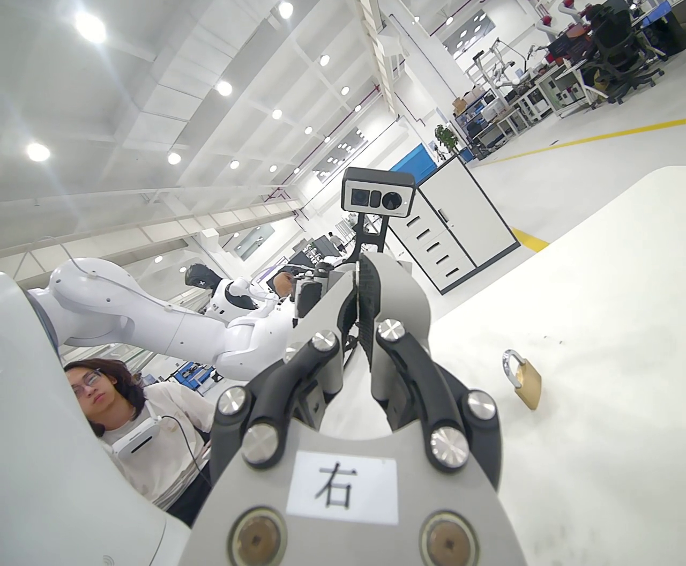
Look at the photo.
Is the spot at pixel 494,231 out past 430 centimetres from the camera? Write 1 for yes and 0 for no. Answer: 0
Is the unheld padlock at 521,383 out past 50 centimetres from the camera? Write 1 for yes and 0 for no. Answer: 0
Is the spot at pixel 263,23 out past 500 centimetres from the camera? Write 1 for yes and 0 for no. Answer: 0
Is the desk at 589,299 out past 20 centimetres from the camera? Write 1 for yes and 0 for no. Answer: 1
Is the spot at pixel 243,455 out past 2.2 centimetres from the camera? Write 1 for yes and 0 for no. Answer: 1
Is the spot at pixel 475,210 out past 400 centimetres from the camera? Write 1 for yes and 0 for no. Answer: 0
